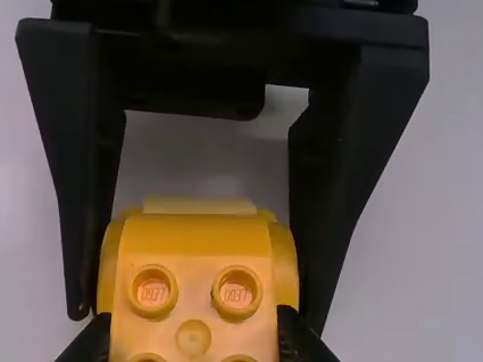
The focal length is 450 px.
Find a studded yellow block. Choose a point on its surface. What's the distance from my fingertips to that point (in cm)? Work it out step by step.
Where the fingertips would meet: pixel (193, 334), depth ≈ 9.5 cm
Studded yellow block: pixel (196, 276), depth ≈ 8.9 cm
Ahead = object depth - fingertip depth = 8.9 - 9.5 = -0.6 cm
Right of the fingertips ≈ 0.0 cm
Down from the fingertips ≈ -1.4 cm
Straight-line distance = √(ahead² + right² + down²) = √((-0.6)² + 0.0² + (-1.4)²) = 1.5 cm
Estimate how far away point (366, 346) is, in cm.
14.2
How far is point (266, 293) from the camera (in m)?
0.087
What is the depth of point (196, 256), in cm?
9.1
